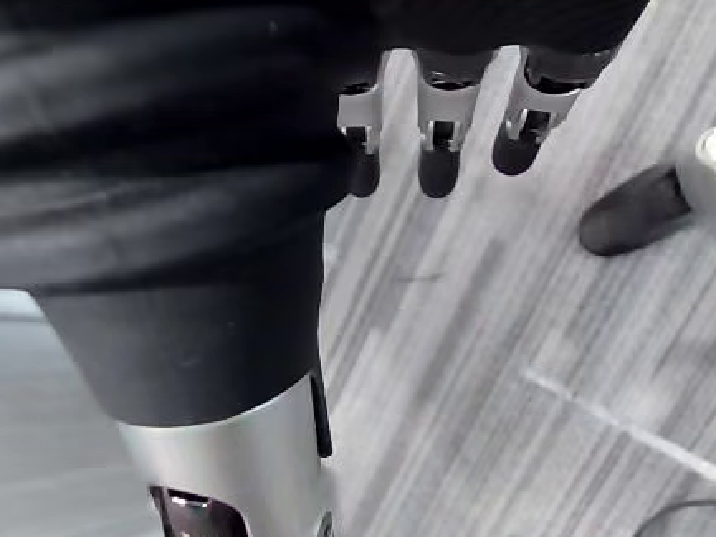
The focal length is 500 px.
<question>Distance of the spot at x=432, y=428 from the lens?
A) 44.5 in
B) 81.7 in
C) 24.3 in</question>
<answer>C</answer>
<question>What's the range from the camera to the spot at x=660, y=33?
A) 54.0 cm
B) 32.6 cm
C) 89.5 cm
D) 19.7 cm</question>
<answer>A</answer>
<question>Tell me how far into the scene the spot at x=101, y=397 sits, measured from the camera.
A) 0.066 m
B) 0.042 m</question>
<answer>A</answer>
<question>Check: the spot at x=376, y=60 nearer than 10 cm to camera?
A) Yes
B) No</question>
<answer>A</answer>
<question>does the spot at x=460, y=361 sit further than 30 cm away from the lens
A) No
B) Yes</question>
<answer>B</answer>
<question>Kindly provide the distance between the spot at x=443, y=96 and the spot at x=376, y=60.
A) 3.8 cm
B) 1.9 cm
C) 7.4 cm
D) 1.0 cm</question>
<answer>C</answer>
